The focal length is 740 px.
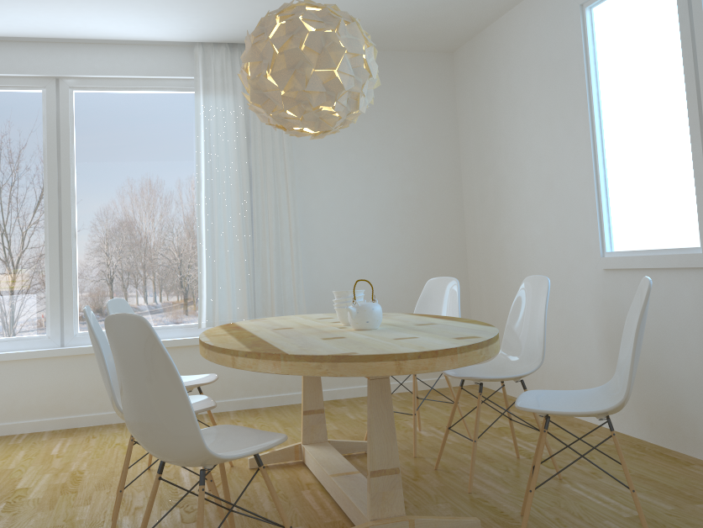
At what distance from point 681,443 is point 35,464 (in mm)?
3419

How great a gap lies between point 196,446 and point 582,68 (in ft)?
10.2

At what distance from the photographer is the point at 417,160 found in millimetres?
5922

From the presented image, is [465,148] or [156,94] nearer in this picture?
[156,94]

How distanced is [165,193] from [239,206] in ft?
1.89

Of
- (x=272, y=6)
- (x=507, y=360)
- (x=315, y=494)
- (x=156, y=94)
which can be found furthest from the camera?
(x=156, y=94)

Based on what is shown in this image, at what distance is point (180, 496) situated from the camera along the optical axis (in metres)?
3.50

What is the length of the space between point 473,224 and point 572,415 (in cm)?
343

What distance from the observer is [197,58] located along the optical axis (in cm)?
546

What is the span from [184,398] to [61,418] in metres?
3.52

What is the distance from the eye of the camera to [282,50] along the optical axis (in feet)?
10.2

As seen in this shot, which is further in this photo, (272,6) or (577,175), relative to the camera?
(272,6)

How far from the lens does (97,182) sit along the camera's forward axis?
5.39 metres

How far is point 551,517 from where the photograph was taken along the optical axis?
2.92m

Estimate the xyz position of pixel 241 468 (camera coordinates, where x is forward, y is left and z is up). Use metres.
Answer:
(3.92, 0.56, -1.04)

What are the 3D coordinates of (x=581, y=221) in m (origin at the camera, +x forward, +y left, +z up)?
(4.37, -1.36, 0.25)

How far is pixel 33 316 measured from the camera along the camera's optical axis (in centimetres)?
528

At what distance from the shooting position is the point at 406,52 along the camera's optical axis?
19.4 ft

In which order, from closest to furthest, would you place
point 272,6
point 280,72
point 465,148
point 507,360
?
point 280,72 → point 507,360 → point 272,6 → point 465,148

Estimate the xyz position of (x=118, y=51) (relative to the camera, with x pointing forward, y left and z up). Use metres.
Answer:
(5.35, 1.70, 1.55)

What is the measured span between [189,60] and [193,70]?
82 mm

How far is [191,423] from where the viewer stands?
2.13 metres

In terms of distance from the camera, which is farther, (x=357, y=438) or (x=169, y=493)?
(x=357, y=438)
